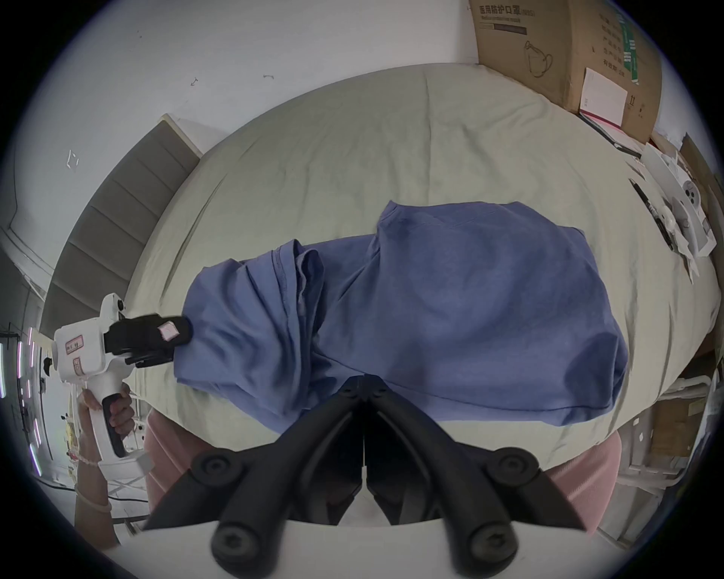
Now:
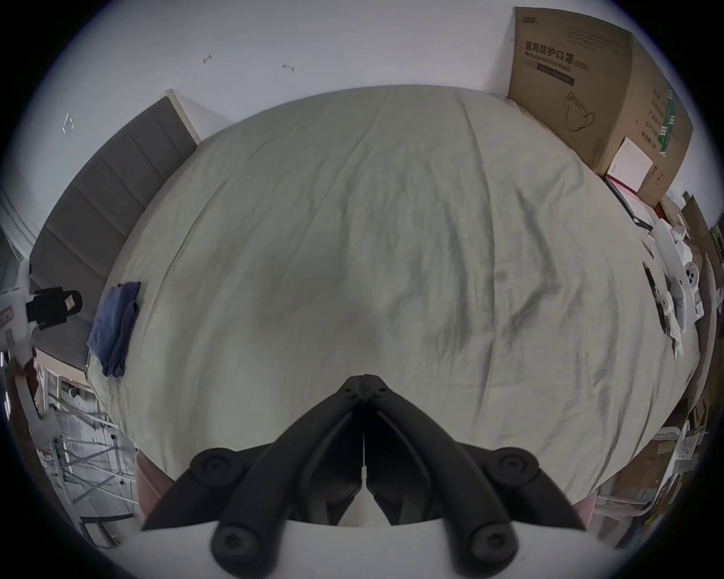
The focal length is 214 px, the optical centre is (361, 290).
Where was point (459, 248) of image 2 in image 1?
[397, 174]
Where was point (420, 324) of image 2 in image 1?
[357, 233]
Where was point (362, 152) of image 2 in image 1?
[327, 130]
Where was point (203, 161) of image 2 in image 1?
[205, 170]
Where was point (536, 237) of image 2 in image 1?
[480, 155]
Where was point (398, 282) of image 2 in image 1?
[342, 208]
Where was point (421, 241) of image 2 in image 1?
[364, 177]
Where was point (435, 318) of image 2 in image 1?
[371, 227]
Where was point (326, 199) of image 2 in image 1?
[295, 169]
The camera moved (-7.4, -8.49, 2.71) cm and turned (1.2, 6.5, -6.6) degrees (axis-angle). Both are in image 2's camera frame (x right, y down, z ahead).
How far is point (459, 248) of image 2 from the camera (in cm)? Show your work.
Same point in image 1: (397, 174)
Lens distortion: too large to triangulate
Depth ≈ 21.2 cm
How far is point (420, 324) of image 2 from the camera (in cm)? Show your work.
Same point in image 1: (357, 233)
Lens distortion: small
With the camera's turn undone = (357, 233) rotated by (-1.2, -6.5, 6.6) degrees = (339, 236)
Parallax in y = 236 - 324 = -88 px
Pixels from centre = 236 - 290 = -54 px
Depth = (focal length × move down - pixels from centre × move ahead) / parallax = (214 × (-8.49) - (-54) × 2.71) / (-88) = (-1816.86 - (-146.34)) / (-88) = -1670.52 / (-88) = 19.0 cm
